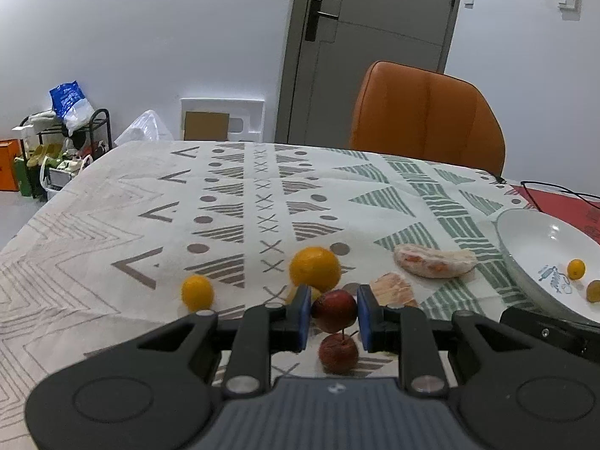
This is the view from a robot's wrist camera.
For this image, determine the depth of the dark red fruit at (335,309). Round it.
13 cm
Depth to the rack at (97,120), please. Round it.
135 cm
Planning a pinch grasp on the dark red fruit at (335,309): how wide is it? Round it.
2 cm
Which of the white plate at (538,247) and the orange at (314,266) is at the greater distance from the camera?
the white plate
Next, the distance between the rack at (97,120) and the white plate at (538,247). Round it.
199 cm
